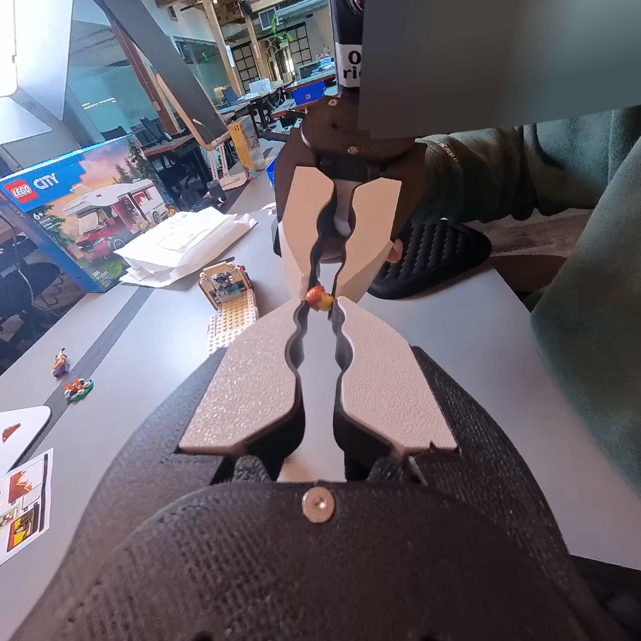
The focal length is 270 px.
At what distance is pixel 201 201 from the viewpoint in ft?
2.753

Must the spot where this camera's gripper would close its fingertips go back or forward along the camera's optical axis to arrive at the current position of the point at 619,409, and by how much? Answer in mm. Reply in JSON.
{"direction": "forward", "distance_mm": 30}

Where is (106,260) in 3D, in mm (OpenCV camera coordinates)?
(-446, -124, 561)

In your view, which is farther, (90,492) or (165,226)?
(165,226)

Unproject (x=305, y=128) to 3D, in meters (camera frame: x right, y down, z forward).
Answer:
(-0.010, -0.122, 0.170)

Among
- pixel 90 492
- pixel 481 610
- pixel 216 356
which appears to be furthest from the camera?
pixel 90 492

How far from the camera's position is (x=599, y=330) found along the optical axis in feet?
0.632

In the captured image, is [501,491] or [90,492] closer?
[501,491]

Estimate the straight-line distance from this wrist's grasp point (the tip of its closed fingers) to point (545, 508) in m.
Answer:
0.112

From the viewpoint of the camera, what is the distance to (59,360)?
0.392 metres

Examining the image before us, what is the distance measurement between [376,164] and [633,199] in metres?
0.176

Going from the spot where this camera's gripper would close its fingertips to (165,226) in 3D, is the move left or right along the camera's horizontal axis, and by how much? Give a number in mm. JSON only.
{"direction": "left", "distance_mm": 349}

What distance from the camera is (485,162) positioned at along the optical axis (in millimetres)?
296

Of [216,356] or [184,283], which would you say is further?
[184,283]

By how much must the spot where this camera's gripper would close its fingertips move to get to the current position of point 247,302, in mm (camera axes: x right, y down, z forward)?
(-104, -16, 237)

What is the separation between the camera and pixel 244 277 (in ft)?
1.273

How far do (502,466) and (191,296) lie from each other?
0.496m

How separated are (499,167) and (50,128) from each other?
2.657 feet

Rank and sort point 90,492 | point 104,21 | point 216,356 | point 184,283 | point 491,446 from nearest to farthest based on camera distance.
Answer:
point 491,446, point 216,356, point 90,492, point 184,283, point 104,21

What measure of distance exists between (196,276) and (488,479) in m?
0.555

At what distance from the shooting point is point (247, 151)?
1.064 metres

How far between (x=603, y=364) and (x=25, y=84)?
94.1 centimetres

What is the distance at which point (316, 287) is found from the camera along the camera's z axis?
0.143m

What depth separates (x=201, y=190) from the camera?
3637mm

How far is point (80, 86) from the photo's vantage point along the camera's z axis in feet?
12.610

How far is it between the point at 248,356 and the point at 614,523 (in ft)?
0.787

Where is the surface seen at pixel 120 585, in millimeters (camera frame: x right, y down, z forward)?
(-30, 40, 40)
